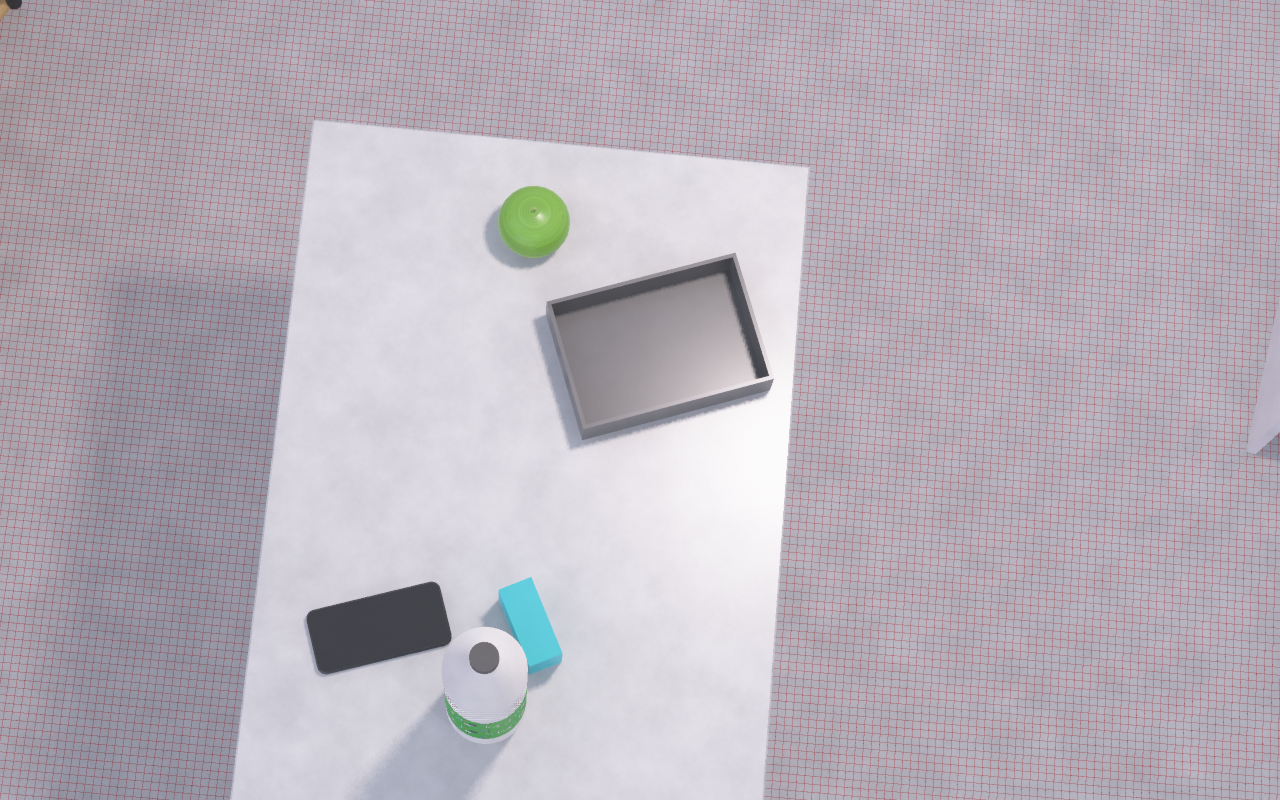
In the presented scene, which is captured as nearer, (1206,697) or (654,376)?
(654,376)

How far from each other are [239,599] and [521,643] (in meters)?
0.836

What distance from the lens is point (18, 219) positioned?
12.792ft

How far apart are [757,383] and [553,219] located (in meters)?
0.294

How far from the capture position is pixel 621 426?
124.32 inches

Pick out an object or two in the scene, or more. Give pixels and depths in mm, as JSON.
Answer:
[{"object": "bottle", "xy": [485, 684], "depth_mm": 2817}, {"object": "block", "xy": [530, 624], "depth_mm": 3054}]

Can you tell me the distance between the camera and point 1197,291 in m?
3.953

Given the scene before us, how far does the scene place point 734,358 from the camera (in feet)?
10.492

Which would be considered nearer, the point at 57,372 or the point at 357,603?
the point at 357,603

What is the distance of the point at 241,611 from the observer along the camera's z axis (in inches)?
148.57

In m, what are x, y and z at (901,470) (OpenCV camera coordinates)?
(0.359, 0.097, 3.866)

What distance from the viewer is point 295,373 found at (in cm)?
317.2

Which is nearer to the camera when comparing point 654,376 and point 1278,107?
point 654,376

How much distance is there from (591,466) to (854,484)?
781mm

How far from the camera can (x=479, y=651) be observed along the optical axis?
278.8cm

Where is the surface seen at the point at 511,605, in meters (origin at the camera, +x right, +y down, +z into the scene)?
(-0.140, 0.224, 3.059)

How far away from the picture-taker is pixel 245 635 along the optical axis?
376.6 cm

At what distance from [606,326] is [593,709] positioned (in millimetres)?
438
